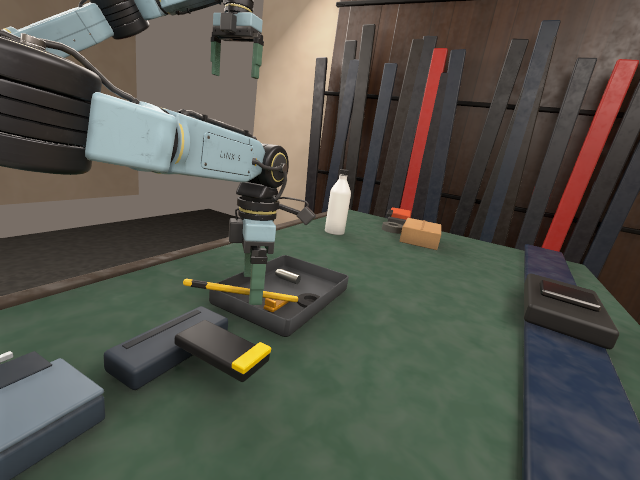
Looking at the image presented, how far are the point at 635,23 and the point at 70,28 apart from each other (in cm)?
248.3

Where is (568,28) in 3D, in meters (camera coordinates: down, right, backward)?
(-1.181, 1.387, -1.812)

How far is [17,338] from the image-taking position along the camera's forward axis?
422 mm

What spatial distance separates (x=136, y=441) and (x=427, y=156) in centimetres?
218.3

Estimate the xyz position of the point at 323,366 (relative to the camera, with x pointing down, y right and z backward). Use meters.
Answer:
(0.177, 0.005, -0.454)

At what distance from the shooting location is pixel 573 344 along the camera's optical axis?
0.578 meters

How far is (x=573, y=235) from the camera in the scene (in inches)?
73.73

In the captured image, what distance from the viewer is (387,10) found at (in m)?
2.225

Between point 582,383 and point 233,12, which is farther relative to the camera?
point 233,12

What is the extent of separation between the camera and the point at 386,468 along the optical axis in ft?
1.053

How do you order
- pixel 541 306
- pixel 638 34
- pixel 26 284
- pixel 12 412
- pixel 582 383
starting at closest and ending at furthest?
pixel 12 412 < pixel 582 383 < pixel 541 306 < pixel 638 34 < pixel 26 284

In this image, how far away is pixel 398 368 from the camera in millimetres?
473

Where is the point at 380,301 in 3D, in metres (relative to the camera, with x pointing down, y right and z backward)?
(0.128, 0.126, -0.675)

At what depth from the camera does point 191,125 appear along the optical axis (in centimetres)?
35.5

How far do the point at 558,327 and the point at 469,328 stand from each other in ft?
0.529

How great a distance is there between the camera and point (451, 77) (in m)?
2.006

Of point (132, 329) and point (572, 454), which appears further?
point (132, 329)

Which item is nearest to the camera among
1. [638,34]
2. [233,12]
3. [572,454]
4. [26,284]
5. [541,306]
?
[572,454]

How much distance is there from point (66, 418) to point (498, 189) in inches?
87.32

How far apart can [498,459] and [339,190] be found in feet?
2.744

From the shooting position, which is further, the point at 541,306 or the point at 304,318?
the point at 541,306

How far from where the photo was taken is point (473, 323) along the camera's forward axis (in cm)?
64.0

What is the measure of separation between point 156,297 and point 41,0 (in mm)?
4722
